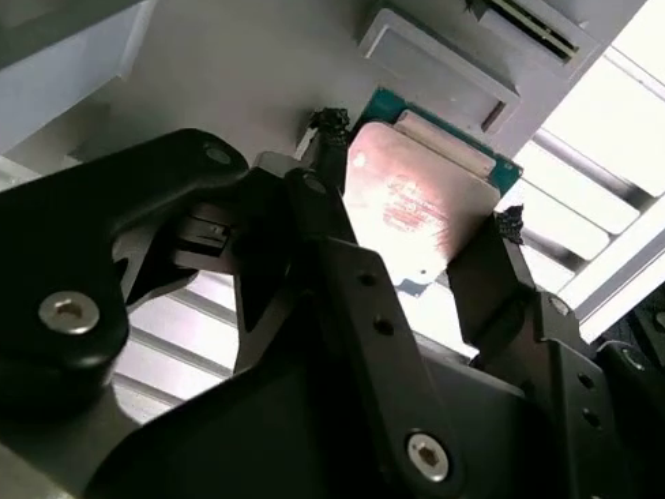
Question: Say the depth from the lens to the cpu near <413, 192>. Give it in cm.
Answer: Close to 14.0 centimeters.

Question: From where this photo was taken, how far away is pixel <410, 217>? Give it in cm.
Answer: Estimated at 14.5 centimeters.

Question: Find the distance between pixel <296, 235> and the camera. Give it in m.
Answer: 0.096 meters or so.

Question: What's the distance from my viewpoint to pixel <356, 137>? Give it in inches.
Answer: 5.2 inches, roughly.

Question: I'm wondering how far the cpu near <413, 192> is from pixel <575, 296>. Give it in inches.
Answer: The distance is about 5.9 inches.

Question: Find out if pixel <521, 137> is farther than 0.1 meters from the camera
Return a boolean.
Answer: True

